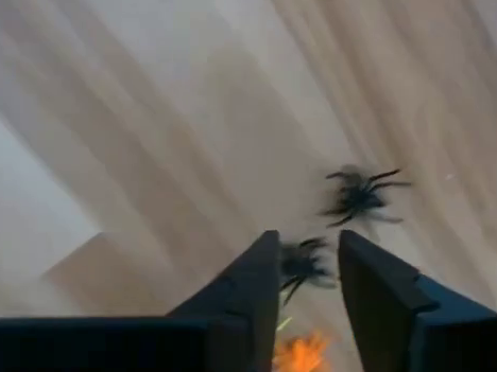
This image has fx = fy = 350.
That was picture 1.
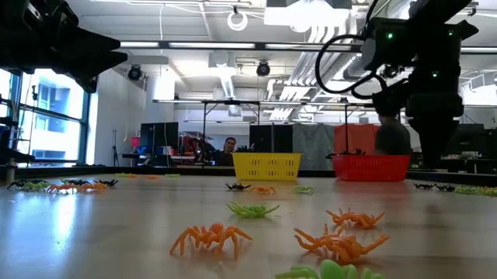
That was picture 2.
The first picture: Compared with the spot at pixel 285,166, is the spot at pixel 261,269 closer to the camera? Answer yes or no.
Yes.
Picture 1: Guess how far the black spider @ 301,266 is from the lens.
Maybe 14 centimeters.
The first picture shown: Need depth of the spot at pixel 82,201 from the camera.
Depth: 14 centimeters.
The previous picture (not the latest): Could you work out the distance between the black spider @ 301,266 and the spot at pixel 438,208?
Best guess: 6 centimeters.
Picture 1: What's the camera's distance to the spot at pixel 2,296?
Maybe 15 centimeters.
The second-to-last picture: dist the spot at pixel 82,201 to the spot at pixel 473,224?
About 16 centimeters apart.
